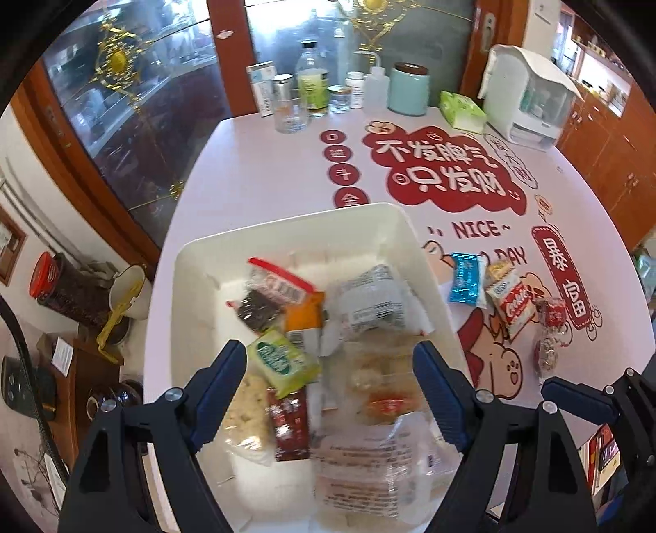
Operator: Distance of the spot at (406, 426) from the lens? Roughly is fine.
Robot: 16 centimeters.
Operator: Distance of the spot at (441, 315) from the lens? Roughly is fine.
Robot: 19 centimeters.
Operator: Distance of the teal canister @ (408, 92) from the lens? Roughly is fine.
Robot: 46 centimeters.
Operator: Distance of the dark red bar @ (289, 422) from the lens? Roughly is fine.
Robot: 20 centimeters.
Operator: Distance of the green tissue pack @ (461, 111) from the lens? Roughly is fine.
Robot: 45 centimeters.
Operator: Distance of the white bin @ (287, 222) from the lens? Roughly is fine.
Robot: 24 centimeters.
